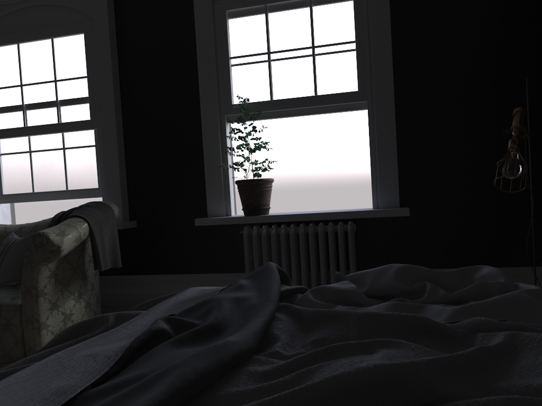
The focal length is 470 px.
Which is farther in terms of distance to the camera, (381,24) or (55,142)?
(55,142)

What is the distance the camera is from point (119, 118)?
4.90 m

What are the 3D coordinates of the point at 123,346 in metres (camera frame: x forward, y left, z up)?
(1.23, 0.39, -0.35)

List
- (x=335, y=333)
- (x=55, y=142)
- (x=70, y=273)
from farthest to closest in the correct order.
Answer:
(x=55, y=142) → (x=70, y=273) → (x=335, y=333)

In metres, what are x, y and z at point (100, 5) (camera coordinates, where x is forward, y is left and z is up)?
(4.79, 1.74, 2.12)

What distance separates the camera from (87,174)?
5.05 m

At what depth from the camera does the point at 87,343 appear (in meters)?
1.33

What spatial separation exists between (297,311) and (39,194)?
4.49 meters

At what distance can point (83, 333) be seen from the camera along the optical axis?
1640 millimetres

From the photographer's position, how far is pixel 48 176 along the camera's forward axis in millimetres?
5161

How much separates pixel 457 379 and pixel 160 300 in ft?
4.39

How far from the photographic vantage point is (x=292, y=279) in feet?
13.9

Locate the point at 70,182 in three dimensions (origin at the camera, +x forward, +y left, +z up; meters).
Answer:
(5.10, 2.18, 0.32)

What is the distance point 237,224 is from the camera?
15.5 feet

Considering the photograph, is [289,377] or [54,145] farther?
[54,145]

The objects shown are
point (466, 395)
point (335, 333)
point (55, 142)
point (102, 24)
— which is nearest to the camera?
point (466, 395)

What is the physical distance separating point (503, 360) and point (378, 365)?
33 centimetres

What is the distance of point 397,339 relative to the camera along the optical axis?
1281mm

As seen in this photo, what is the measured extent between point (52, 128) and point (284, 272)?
13.0ft

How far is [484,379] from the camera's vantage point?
1.02 metres

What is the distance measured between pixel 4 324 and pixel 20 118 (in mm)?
2636

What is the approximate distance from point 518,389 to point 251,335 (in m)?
0.63
